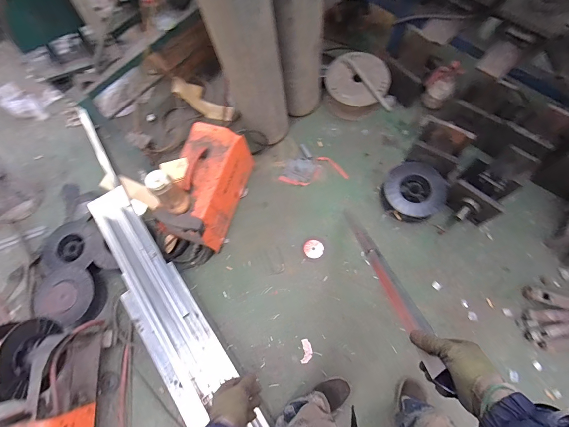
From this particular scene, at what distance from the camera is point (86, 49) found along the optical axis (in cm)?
117.2

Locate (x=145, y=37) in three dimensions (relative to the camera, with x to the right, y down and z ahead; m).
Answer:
(-0.544, -0.693, 1.171)

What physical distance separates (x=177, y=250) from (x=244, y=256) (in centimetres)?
30.3

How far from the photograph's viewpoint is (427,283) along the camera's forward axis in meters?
1.255

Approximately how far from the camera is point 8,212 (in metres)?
1.381

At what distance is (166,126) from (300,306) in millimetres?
1135

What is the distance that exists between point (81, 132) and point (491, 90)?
1.992m

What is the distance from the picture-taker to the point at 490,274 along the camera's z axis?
1.240 m

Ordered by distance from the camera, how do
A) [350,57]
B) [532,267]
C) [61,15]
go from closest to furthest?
[61,15], [532,267], [350,57]

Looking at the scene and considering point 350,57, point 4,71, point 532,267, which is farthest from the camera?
point 4,71

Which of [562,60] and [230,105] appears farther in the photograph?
[230,105]

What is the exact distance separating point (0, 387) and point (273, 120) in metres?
1.323

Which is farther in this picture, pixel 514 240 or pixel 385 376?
pixel 514 240

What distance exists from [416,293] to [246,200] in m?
0.851

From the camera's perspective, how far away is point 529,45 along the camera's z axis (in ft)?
3.505

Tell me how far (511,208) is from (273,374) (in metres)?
1.278

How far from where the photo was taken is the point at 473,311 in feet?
3.949

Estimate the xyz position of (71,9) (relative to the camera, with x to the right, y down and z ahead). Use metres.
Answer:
(-0.723, -0.691, 1.012)

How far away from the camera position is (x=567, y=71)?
105.0cm

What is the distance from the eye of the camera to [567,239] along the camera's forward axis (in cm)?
118.1

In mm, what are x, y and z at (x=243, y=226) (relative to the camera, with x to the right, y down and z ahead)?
(-187, 61, 1378)

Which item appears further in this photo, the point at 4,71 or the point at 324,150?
the point at 4,71

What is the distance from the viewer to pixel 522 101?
1.169 metres
